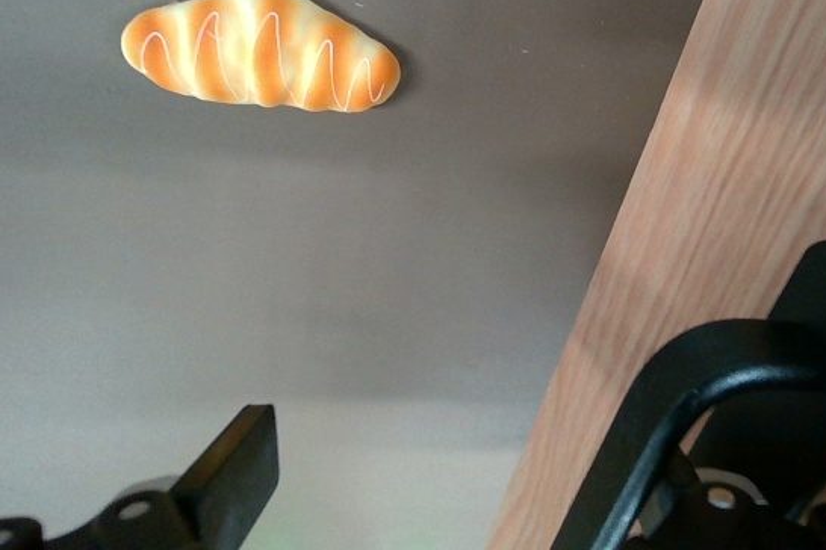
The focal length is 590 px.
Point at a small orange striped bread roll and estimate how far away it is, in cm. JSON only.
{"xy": [239, 44], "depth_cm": 28.7}
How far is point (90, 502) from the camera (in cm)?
46.7
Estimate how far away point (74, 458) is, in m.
0.444
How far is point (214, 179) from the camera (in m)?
0.357
